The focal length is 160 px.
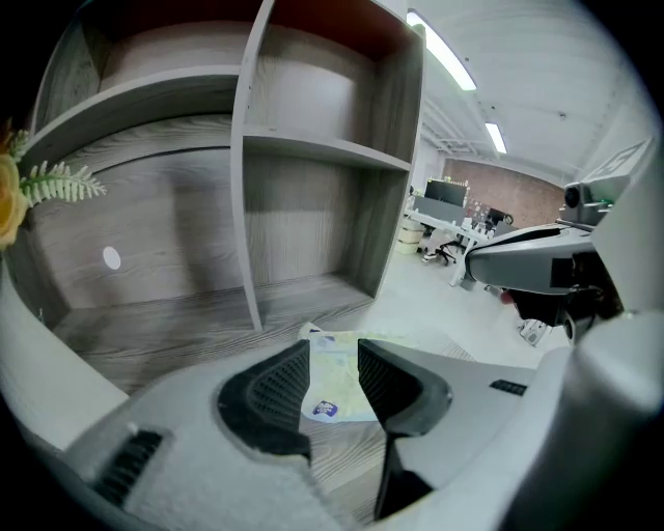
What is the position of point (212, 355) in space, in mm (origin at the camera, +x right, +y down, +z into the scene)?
(-180, 136, 185)

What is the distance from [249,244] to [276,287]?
115 millimetres

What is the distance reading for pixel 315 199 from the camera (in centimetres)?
31.0

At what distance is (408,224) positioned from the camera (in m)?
2.352

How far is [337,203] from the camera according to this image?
337 mm

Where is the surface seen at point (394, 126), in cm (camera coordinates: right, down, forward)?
(11.4, -25.3, 21.8)

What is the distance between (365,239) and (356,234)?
0.037 m

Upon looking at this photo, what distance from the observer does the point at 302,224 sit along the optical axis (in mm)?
325

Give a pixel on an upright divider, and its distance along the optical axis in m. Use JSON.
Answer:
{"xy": [240, 197], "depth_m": 0.141}

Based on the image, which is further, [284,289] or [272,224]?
[284,289]

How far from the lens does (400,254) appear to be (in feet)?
8.103

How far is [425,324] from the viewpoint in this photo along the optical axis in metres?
0.296

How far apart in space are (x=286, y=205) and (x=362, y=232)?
0.587ft

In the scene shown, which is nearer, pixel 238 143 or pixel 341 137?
pixel 238 143

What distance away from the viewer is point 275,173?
9.80 inches

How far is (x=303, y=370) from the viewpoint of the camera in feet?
0.291

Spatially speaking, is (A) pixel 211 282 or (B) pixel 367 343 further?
(A) pixel 211 282

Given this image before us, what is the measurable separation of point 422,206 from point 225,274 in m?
2.441

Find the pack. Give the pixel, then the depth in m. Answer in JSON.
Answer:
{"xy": [334, 389], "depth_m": 0.173}
